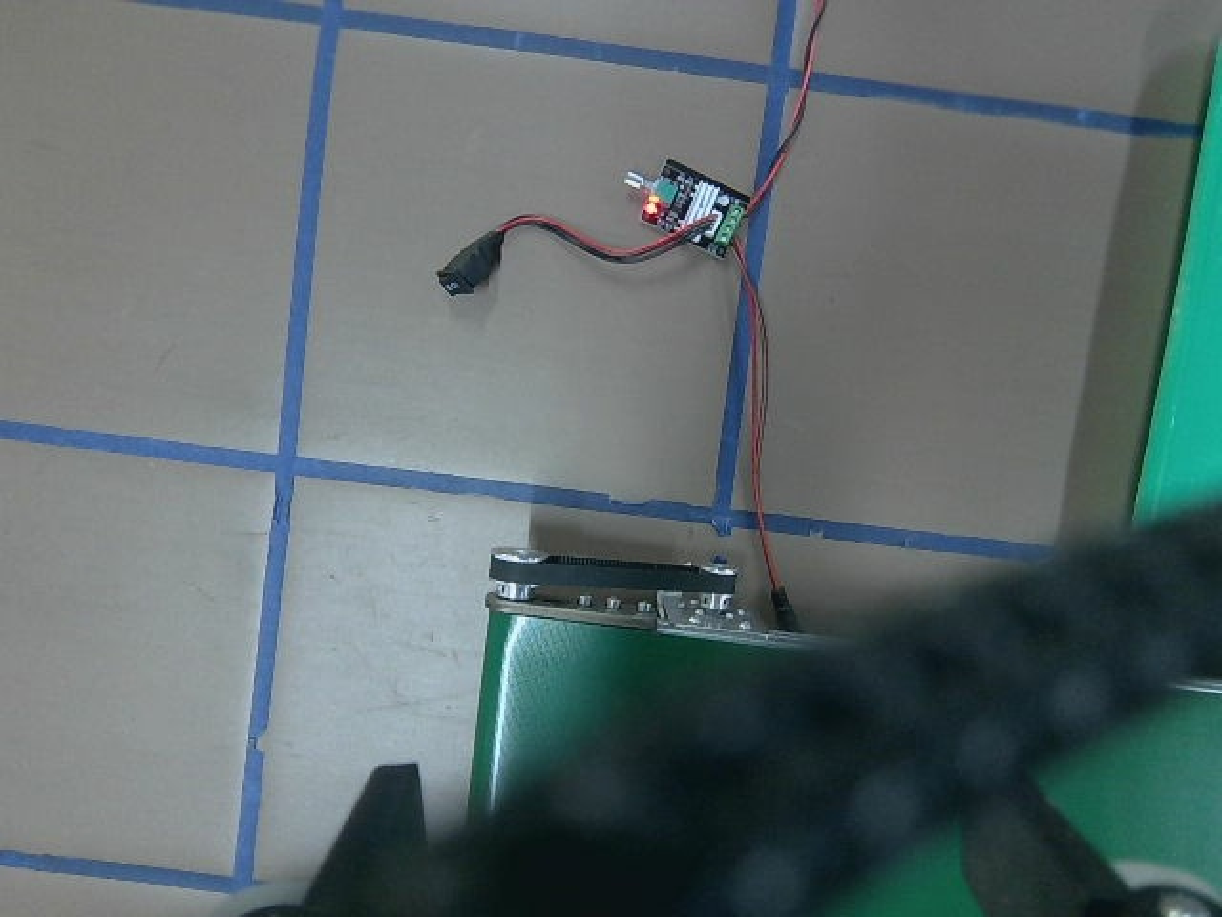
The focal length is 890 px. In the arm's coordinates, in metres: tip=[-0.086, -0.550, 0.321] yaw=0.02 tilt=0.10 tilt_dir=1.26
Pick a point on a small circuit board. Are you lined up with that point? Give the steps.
Small circuit board: at (680, 195)
Spot straight below the gripper: (685, 779)
Gap right in the picture: about 0.032 m
Gap up in the picture: about 0.192 m
Picture right, in the arm's axes = (cos(yaw), sin(yaw)) = (cos(0.02), sin(0.02)) = (1.000, 0.020)
Picture up, in the arm's axes = (-sin(yaw), cos(yaw)) = (-0.020, 1.000)
Move = gap right * picture right + gap up * picture up = 0.032 * (1.000, 0.020) + 0.192 * (-0.020, 1.000) = (0.028, 0.193) m
Target = tip + move = (-0.086, -0.550) + (0.028, 0.193) = (-0.058, -0.357) m
Distance to move = sqrt(0.028^2 + 0.193^2) = 0.195 m
Lined up (within 0.02 m)? 0.195 >= 0.02, so no
